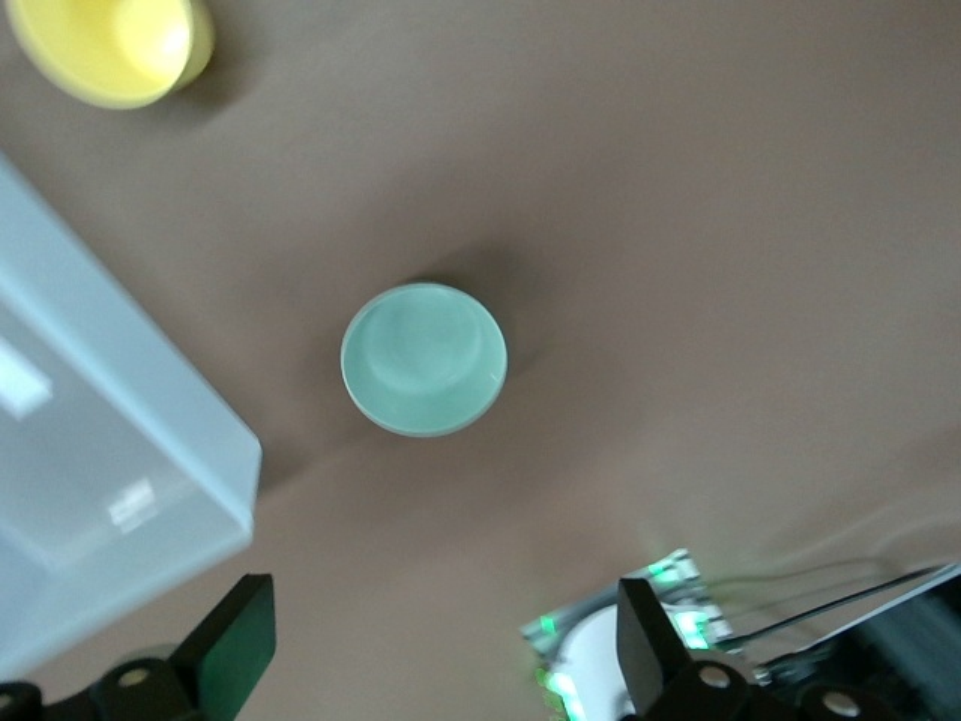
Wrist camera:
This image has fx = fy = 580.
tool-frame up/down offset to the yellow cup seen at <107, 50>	Up by 0.228 m
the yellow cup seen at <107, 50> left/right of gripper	Left
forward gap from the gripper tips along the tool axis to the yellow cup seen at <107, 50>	0.186 m
